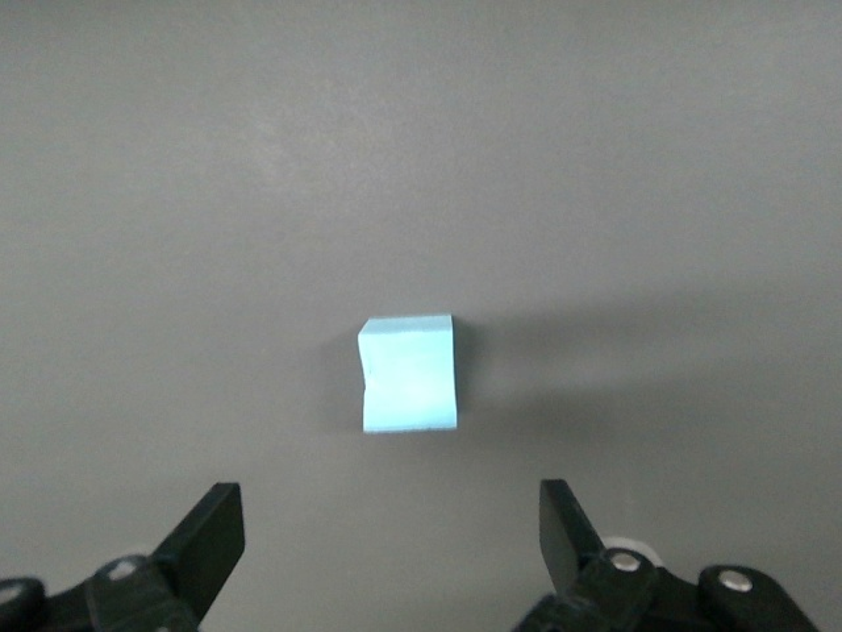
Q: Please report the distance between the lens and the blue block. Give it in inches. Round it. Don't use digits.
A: twelve inches
